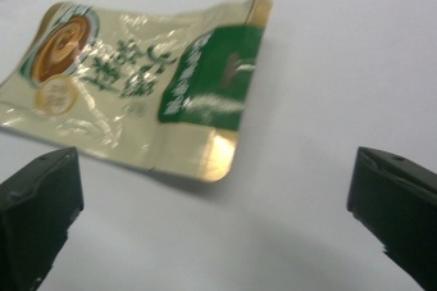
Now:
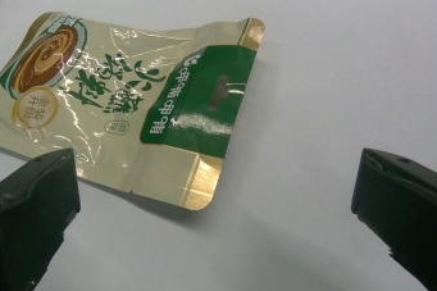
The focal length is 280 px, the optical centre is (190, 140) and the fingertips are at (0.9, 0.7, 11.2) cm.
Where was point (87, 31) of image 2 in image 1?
[99, 19]
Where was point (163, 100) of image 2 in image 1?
[176, 81]
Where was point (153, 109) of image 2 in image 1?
[167, 90]
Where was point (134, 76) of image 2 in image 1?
[147, 60]
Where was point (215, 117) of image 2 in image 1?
[227, 94]
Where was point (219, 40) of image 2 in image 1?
[227, 19]
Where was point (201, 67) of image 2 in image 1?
[211, 47]
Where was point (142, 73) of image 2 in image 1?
[155, 57]
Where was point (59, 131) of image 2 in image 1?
[81, 116]
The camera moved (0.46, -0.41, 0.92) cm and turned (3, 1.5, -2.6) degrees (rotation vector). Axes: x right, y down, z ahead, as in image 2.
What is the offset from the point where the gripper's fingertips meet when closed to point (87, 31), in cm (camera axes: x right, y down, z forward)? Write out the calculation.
In image 1: (99, 19)
Lens distortion: small
Without the rotation = (99, 19) rotated by (-3, -1.5, 2.6) degrees = (98, 31)
Disparity in x = 98 − 87 = 11 px
Pixels from centre = 98 − 190 = -92 px
Depth = (focal length × move right − pixels from centre × move ahead) ÷ disparity = (280 × 0.46 − (-92) × 0.92) ÷ 11 = (128.8 − (-84.64)) ÷ 11 = 213.44 ÷ 11 = 19.4 cm
Right of the camera = (x − centre x) × depth ÷ focal length = (87 − 190) × 19.4 ÷ 280 = -7.1 cm
Down from the camera = (y − centre y) × depth ÷ focal length = (31 − 140) × 19.4 ÷ 280 = -7.6 cm
From the fingertips = (right, down, depth) − fingertips = (-7.1, -7.6, 19.4) − (0.9, 0.7, 11.2) = (-8.0, -8.3, 8.2) cm
If I closed now, would that point be between the fingertips? no
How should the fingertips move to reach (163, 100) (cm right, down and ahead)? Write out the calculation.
In image 1: (176, 81)
Lens distortion: small
Without the rotation = (176, 81) rotated by (-3, -1.5, 2.6) degrees = (171, 95)
Disparity in x = 171 − 163 = 8 px, too small to triangulate
Estimated depth ≈ 16.0 cm
Right of the camera = (x − centre x) × depth ÷ focal length = (163 − 190) × 16.0 ÷ 280 = -1.5 cm
Down from the camera = (y − centre y) × depth ÷ focal length = (100 − 140) × 16.0 ÷ 280 = -2.3 cm
From the fingertips = (right, down, depth) − fingertips = (-1.5, -2.3, 16.0) − (0.9, 0.7, 11.2) = (-2.4, -3.0, 4.8) cm
If I closed now, would that point be between the fingertips? no
